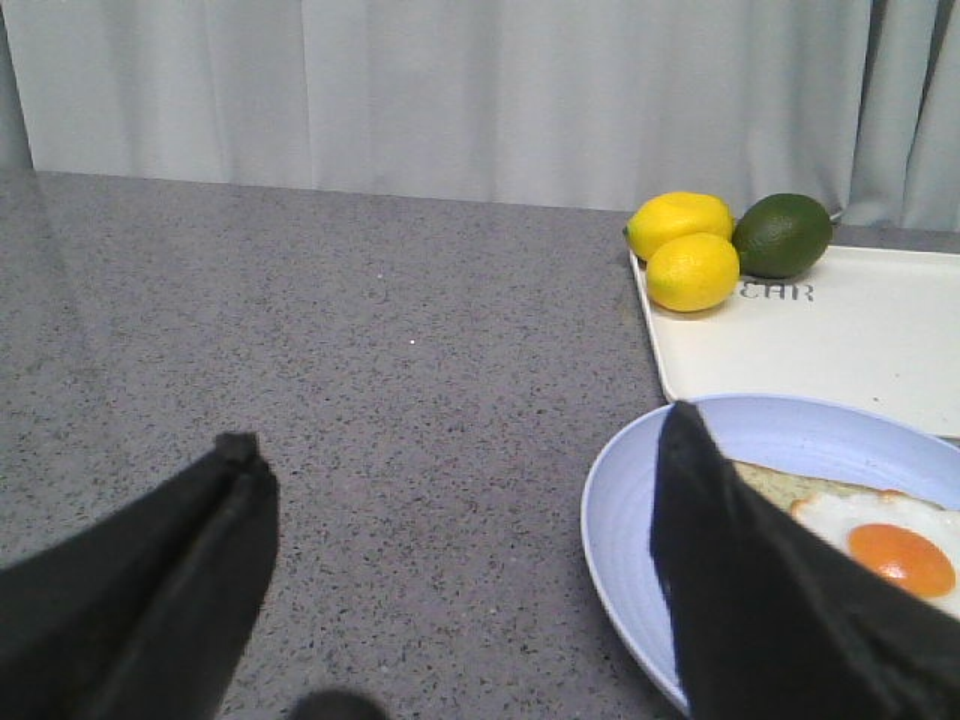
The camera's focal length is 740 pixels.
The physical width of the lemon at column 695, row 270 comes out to 6 centimetres.
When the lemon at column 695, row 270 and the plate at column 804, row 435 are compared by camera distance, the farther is the lemon.
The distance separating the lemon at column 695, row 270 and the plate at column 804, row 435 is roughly 16 centimetres.
